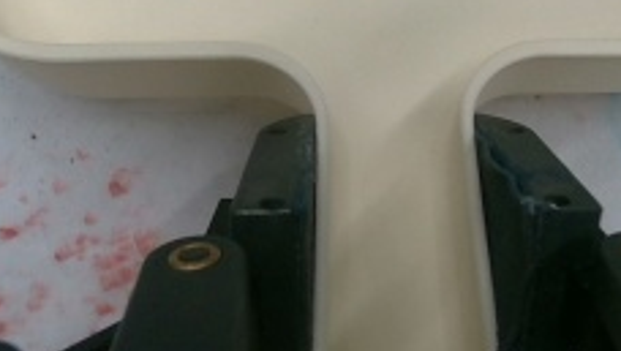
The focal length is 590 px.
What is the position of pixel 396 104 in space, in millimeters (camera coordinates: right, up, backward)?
(16, 13, -110)

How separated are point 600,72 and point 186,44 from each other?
0.068 m

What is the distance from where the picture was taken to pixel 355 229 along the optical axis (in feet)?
0.345

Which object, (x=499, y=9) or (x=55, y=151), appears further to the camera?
(x=55, y=151)

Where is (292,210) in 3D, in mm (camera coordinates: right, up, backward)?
(-2, -4, -73)

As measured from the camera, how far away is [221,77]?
3.97 inches

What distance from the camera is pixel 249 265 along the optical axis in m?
0.073

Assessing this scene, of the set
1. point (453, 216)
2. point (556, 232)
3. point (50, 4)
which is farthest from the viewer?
point (50, 4)

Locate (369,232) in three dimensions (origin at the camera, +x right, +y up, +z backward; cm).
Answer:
(1.1, -1.0, -10.5)

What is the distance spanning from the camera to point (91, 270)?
12.6cm

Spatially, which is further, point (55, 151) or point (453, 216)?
point (55, 151)

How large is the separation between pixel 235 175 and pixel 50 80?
0.130 feet

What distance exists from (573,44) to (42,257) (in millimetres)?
110

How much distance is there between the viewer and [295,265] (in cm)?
7.3

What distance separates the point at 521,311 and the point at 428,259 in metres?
0.033

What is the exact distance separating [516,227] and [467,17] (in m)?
0.055

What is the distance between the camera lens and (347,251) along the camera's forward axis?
4.09 inches

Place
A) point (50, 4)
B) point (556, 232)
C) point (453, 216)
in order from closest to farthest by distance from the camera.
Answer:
point (556, 232) → point (453, 216) → point (50, 4)

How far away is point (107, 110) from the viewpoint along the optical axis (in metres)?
0.134

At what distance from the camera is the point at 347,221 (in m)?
0.106

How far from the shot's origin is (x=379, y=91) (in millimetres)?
111

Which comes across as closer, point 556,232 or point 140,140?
point 556,232

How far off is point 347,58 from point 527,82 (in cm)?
3.4
